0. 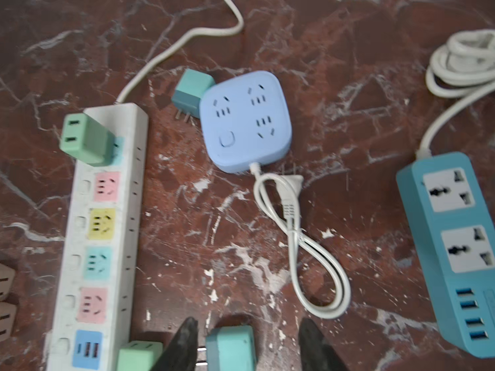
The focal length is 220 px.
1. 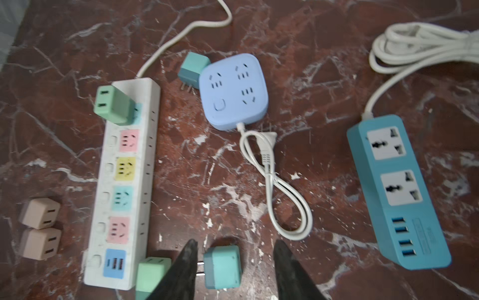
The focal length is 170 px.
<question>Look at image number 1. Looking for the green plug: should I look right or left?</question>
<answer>left</answer>
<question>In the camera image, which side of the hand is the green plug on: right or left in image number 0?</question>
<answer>left</answer>
